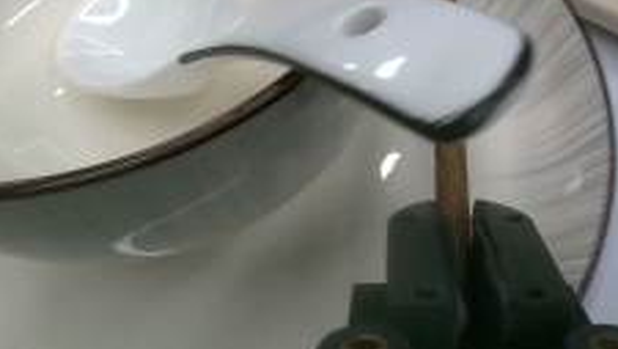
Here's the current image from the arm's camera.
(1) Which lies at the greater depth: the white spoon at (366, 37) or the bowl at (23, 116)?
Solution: the bowl
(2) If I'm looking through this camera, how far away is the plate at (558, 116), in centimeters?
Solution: about 13.9 cm
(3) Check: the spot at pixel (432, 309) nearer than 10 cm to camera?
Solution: yes
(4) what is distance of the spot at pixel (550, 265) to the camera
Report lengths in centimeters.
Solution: about 8.1 cm
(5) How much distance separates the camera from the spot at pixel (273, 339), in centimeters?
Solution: about 13.6 cm
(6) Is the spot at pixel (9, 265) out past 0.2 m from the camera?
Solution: no
